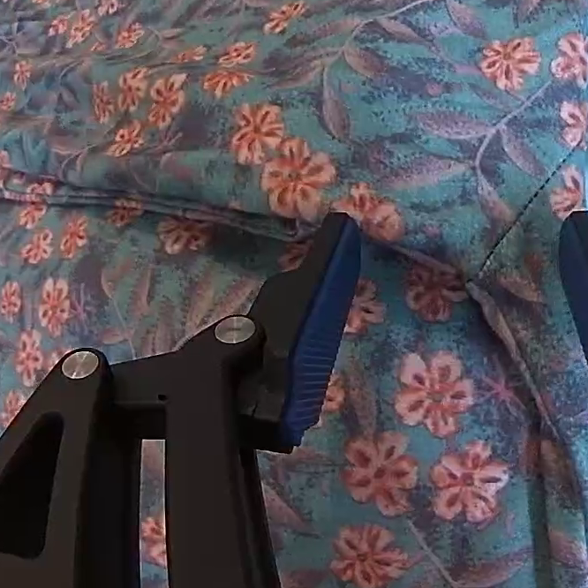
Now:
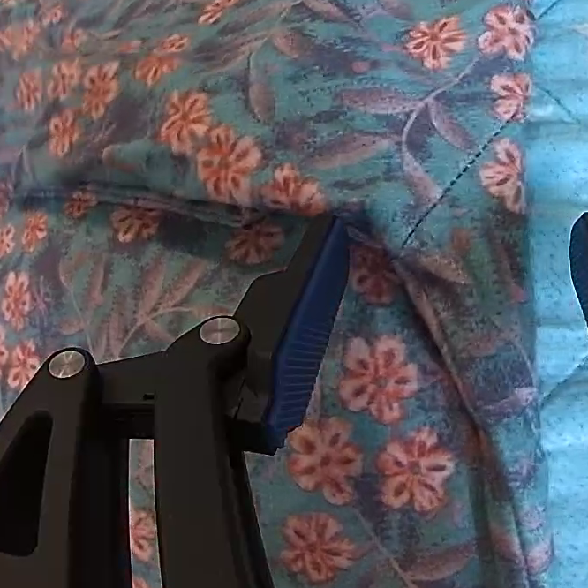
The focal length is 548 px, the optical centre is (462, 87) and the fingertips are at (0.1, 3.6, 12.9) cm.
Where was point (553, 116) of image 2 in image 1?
out of view
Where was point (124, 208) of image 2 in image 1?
[172, 219]
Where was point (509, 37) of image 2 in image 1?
[579, 65]
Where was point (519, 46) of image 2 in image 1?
[586, 74]
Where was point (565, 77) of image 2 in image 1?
out of view
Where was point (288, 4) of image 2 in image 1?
[360, 22]
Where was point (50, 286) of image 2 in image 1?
[92, 295]
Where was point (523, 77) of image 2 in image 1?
[585, 105]
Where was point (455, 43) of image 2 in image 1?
[528, 65]
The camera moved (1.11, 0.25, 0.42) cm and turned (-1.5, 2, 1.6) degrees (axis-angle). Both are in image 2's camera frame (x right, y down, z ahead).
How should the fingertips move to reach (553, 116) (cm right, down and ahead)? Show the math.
In image 1: out of view, so can't triangulate
Depth: about 16.3 cm
Right of the camera = (x - centre x) * depth / focal length = (553 - 462) * 16.3 / 548 = 2.7 cm
Down from the camera = (y - centre y) * depth / focal length = (116 - 87) * 16.3 / 548 = 0.9 cm
From the fingertips = (right, down, depth) - fingertips = (2.7, 0.9, 16.3) - (0.1, 3.6, 12.9) = (2.6, -2.7, 3.4) cm
Between the fingers? no
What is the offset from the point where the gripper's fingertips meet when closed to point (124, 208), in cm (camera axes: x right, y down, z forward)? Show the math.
In image 1: (172, 219)
Lens distortion: too large to triangulate
Depth: about 15.1 cm
Right of the camera: about -11.0 cm
Down from the camera: about 3.9 cm
From the fingertips = (right, down, depth) - fingertips = (-11.0, 3.9, 15.1) - (0.1, 3.6, 12.9) = (-11.1, 0.3, 2.2) cm
Between the fingers? no
